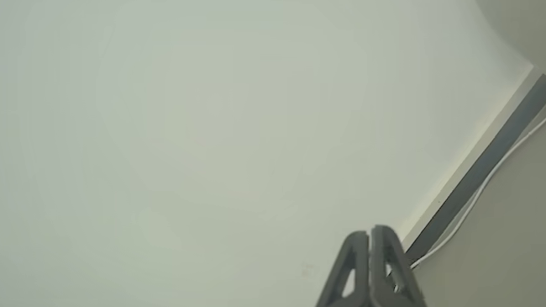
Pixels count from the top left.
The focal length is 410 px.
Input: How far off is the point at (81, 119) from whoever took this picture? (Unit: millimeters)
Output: Estimated at 712 millimeters.
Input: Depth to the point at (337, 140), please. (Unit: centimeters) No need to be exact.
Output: It's roughly 73 centimeters from the lens.
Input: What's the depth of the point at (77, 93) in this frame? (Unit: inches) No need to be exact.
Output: It's roughly 27 inches from the lens.
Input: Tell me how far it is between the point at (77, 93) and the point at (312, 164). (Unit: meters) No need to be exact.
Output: Close to 0.37 meters.
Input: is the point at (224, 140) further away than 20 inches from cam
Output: Yes.
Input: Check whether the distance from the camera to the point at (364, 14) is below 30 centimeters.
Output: No.
